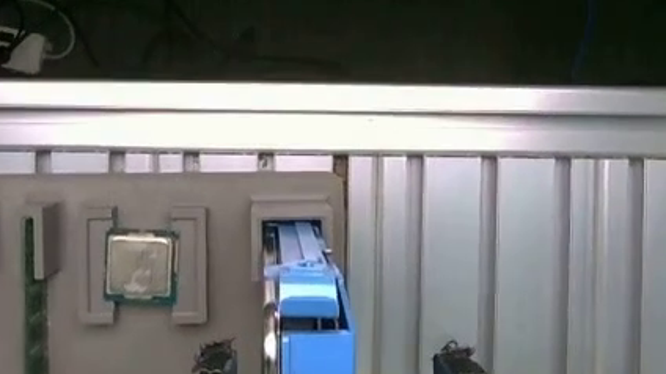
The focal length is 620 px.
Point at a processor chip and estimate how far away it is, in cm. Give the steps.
Location: (139, 264)
Edges: (139, 303), (142, 230)
Size in the image = sqrt((142 - 139)**2 + (303 - 230)**2) = 73 px
True size ~ 3.7 cm
Distance = focal length * true size / size in the image = 620 * 3.7 / 73 = 31.4 cm
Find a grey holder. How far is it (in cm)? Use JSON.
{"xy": [74, 371], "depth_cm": 32.2}
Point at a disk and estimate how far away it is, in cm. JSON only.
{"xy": [308, 344], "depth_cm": 17.2}
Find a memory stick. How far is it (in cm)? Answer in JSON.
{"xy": [33, 324], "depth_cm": 30.4}
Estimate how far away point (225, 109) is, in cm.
33.1
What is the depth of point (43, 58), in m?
1.162
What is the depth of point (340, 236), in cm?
32.4
